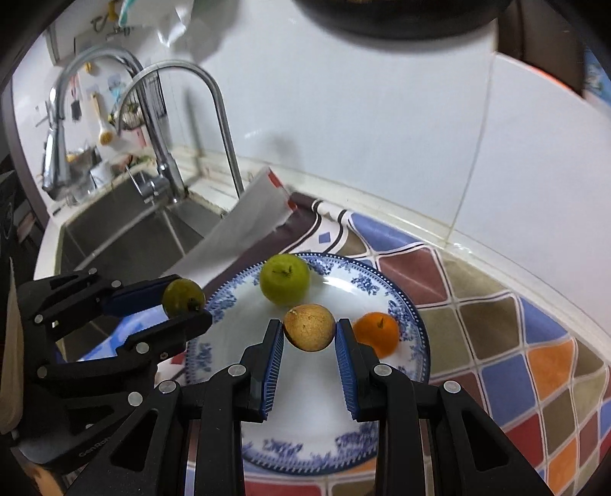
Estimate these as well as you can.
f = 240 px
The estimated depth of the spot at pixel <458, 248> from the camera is 215mm.
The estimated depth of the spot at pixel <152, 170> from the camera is 606mm.
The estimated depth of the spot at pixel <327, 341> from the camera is 113mm.
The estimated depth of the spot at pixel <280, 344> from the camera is 110mm.
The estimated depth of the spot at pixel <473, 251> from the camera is 206mm.
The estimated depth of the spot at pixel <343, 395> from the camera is 168mm.
